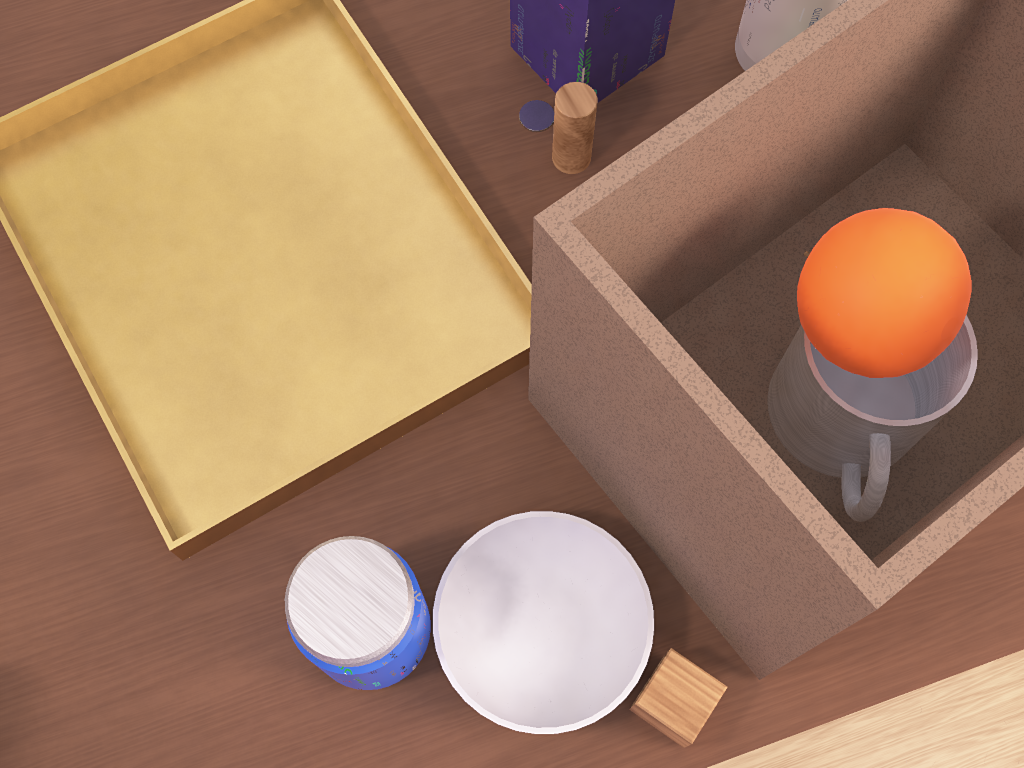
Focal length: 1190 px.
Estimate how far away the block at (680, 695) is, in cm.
60.3
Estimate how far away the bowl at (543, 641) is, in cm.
60.6
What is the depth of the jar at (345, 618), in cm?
54.2
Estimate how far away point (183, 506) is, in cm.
66.4
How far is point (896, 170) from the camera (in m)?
0.74
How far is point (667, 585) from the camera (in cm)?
65.0
